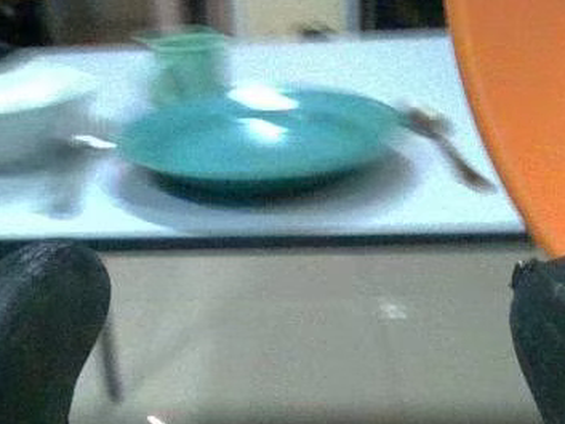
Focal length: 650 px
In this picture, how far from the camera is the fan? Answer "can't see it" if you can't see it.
can't see it
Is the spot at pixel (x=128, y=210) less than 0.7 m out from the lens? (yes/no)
yes
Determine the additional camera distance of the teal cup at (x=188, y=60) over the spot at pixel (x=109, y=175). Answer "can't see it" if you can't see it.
0.108 m
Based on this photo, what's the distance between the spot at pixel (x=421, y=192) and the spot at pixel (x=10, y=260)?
0.405 m
